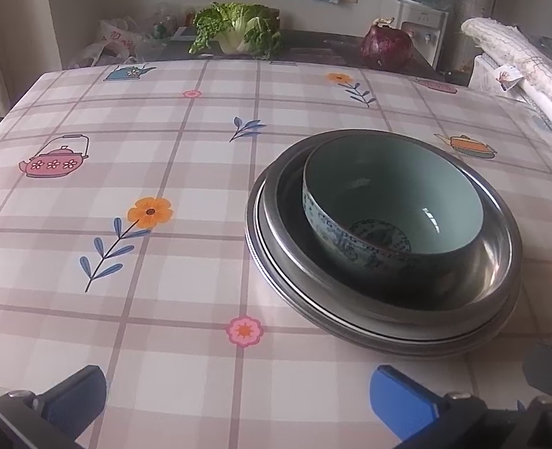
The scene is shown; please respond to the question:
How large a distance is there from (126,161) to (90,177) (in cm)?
3.7

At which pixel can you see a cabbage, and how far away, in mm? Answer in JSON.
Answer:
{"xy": [237, 29], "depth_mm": 663}

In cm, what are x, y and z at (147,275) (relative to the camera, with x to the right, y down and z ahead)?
(-8.7, 3.4, 26.6)

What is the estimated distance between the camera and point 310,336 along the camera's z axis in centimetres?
24.2

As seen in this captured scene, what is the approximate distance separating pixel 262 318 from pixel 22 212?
0.754 ft

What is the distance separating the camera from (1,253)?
0.271 metres

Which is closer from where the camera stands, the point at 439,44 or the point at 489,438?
the point at 489,438

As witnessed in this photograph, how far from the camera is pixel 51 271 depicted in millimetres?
262

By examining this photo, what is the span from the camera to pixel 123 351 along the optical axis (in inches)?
8.77

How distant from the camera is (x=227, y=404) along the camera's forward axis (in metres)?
0.206

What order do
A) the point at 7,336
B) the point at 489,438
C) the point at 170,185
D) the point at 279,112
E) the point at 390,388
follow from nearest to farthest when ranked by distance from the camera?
the point at 489,438, the point at 390,388, the point at 7,336, the point at 170,185, the point at 279,112

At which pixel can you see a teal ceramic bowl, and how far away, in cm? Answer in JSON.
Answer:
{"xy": [391, 213], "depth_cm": 29.0}

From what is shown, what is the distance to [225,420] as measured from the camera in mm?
199

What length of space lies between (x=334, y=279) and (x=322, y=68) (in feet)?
1.425

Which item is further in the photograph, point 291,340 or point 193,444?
point 291,340

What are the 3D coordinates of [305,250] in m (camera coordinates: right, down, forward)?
(0.017, 0.014, 0.232)

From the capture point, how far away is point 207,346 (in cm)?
23.1

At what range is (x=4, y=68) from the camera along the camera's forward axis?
144.7 cm

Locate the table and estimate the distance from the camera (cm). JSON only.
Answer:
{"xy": [70, 257], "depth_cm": 27.4}

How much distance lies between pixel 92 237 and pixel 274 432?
0.642 feet

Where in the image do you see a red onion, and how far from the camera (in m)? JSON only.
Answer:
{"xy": [387, 46], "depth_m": 0.671}

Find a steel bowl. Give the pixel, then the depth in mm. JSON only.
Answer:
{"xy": [493, 273], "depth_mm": 240}
